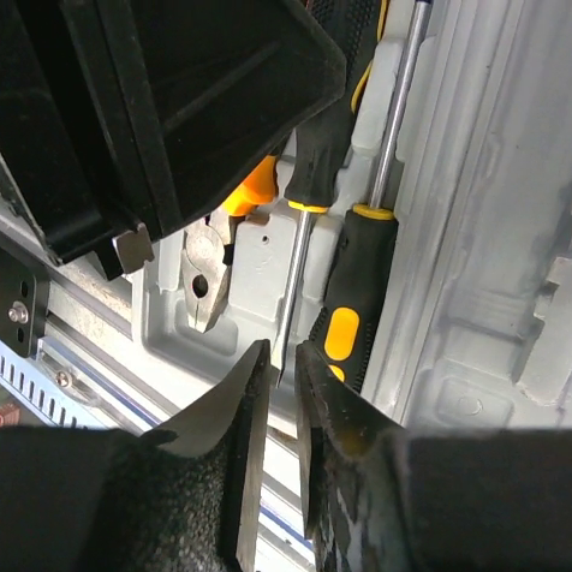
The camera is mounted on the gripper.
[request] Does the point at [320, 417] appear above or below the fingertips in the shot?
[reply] In the shot, the point at [320, 417] is below the fingertips.
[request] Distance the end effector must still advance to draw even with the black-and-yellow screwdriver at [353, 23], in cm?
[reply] 6.9 centimetres.
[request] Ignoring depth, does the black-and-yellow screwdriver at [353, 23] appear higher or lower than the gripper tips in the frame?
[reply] The black-and-yellow screwdriver at [353, 23] is higher in the frame.
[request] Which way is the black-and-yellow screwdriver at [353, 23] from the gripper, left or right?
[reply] Confirmed: right.
